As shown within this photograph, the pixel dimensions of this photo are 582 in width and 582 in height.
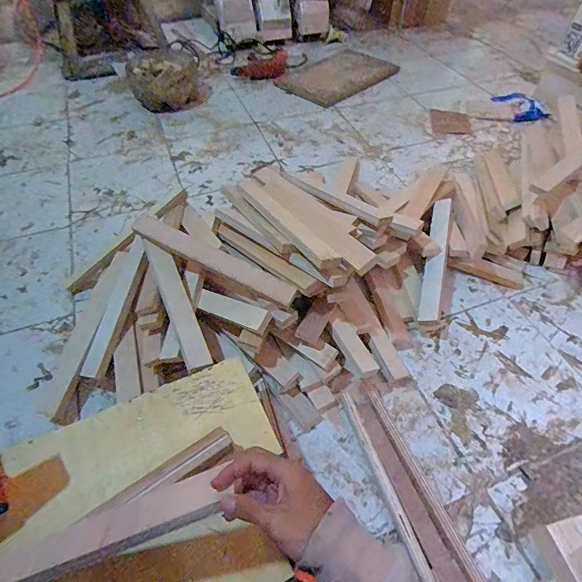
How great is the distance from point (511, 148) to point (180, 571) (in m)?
1.322

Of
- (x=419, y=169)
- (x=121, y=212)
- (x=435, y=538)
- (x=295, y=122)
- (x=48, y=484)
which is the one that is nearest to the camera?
(x=48, y=484)

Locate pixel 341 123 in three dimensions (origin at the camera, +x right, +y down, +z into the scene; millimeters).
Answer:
(169, -558, 1282)

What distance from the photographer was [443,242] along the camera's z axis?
852 millimetres

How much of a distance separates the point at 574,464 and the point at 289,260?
1.902 feet

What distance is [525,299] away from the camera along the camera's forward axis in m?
0.849

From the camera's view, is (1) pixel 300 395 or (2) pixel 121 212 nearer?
(1) pixel 300 395

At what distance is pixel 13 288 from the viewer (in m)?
0.861

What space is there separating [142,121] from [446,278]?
1.098m

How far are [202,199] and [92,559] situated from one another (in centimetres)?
85.8

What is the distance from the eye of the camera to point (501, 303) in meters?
0.838

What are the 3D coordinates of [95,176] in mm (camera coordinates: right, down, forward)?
(-563, -329, 1107)

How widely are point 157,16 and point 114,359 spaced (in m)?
1.456

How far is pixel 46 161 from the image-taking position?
114.0 centimetres

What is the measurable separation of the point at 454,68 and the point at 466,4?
2.339ft

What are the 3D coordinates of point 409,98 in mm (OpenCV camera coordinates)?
(424, -686, 1373)

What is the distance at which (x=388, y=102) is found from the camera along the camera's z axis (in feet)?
4.461

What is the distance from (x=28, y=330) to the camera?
808 mm

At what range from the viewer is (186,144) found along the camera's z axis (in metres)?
1.216

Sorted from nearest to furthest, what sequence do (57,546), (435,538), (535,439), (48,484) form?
(57,546) < (48,484) < (435,538) < (535,439)

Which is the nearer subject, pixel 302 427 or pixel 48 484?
pixel 48 484

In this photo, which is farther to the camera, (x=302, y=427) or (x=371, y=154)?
(x=371, y=154)

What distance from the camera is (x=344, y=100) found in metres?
1.376
